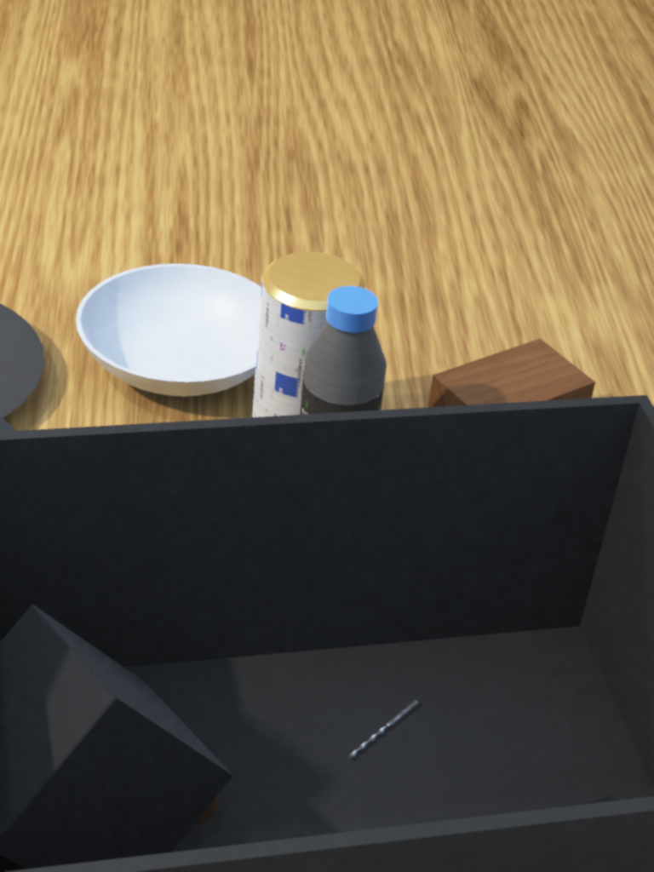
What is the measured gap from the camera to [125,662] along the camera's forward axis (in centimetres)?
84.2

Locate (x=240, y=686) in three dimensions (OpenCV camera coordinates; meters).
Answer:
(-0.048, 0.139, 0.840)

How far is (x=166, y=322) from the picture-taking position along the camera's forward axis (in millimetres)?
1107

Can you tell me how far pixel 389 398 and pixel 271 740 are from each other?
0.328 m

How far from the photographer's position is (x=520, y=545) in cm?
84.7

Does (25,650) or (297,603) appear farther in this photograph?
(297,603)

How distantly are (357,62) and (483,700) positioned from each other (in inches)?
33.02

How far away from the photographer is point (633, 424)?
2.644 feet

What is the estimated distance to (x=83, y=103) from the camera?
4.539 ft

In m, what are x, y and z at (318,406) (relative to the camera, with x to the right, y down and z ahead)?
(-0.005, -0.018, 0.919)

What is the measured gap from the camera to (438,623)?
87.4cm

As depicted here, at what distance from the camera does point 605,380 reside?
1108 millimetres

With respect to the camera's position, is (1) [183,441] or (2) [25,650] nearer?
(2) [25,650]

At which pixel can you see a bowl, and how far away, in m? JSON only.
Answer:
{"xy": [174, 328], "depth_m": 1.106}

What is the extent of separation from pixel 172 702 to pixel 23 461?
0.564 feet

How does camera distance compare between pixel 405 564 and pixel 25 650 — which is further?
pixel 405 564

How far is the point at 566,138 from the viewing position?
1411 millimetres

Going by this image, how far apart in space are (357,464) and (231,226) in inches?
19.54
